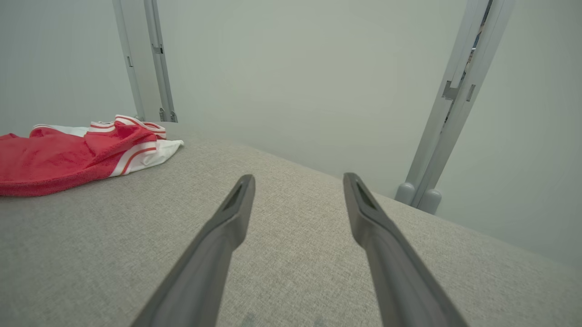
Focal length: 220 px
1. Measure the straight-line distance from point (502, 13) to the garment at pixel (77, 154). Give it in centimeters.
68.2 centimeters
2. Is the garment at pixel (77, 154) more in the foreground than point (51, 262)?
no
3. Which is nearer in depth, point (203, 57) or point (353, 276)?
point (353, 276)
